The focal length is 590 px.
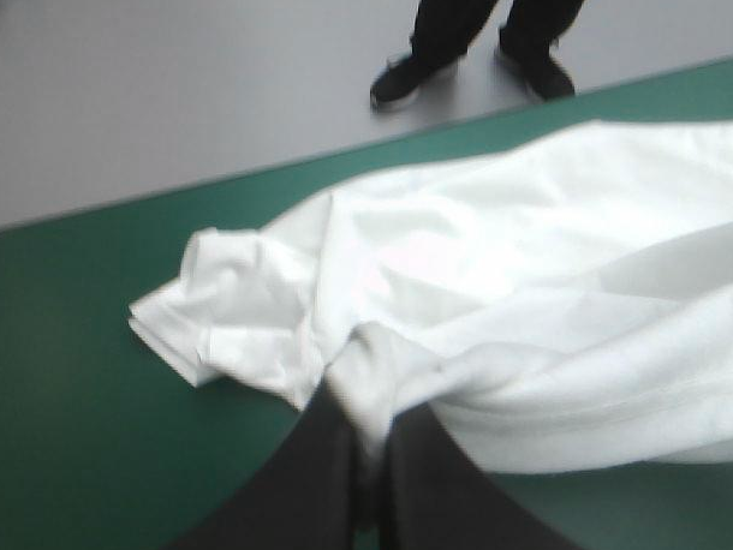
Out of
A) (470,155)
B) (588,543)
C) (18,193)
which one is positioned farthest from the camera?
(18,193)

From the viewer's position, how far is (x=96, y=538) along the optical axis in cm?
36.9

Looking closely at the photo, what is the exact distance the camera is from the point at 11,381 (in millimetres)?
418

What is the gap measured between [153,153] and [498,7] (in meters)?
1.007

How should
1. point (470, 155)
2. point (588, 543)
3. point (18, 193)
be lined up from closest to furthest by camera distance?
point (588, 543) → point (470, 155) → point (18, 193)

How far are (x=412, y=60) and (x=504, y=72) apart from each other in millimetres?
259

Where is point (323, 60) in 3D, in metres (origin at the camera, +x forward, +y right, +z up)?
(1.565, -0.114, 0.573)

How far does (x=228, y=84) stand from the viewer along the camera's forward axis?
1.539 metres

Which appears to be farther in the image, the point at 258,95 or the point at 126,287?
the point at 258,95

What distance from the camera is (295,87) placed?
1531mm

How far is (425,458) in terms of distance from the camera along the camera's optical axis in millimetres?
83

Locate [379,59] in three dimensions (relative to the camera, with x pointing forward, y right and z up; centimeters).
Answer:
(156.5, 3.4, 57.7)

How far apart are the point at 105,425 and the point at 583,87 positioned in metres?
1.419

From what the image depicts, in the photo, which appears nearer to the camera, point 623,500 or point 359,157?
point 623,500

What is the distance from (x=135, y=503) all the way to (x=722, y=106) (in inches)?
21.09

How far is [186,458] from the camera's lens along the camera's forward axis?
0.388 m

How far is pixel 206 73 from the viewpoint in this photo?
5.107 ft

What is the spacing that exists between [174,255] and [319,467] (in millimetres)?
403

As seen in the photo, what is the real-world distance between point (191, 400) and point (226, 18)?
4.901 feet

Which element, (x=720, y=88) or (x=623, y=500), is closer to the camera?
(x=623, y=500)

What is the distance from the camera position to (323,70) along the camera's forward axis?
1.551 metres

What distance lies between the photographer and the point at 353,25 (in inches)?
63.47

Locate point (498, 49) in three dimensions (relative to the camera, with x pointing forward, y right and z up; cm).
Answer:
(157.4, 35.2, 60.4)
